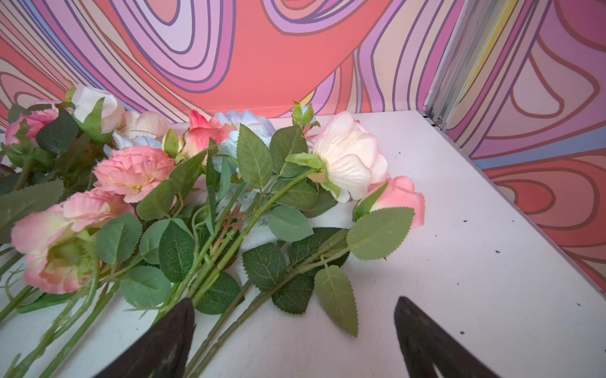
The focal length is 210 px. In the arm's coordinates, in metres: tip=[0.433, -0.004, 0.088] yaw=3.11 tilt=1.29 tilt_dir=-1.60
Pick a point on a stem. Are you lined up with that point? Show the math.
Stem: pixel (104, 301)
Spot straight below the gripper: (292, 353)
Error right in the image ≈ -0.144 m
Error up in the image ≈ 0.031 m
Image right, in the arm's axes = (cos(yaw), sin(yaw)) = (cos(3.11), sin(3.11)) = (-1.000, 0.032)
Image up, in the arm's axes = (-sin(yaw), cos(yaw)) = (-0.032, -1.000)
Move = error right × image right + error up × image up = -0.144 × (-1.000, 0.032) + 0.031 × (-0.032, -1.000) = (0.143, -0.036) m
Goal = tip + move = (0.433, -0.004) + (0.143, -0.036) = (0.576, -0.040) m
Length of the move = √(0.143² + (-0.036)²) = 0.147 m
Lined up (within 0.02 m)? 0.147 ≥ 0.02, so no
